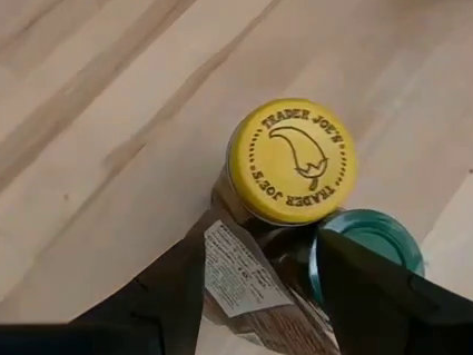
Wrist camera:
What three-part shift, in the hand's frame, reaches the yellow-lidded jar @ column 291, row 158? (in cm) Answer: The TCP reaches the yellow-lidded jar @ column 291, row 158 after a tool-frame translation of 1.6 centimeters right, 1.7 centimeters up and 3.4 centimeters forward.
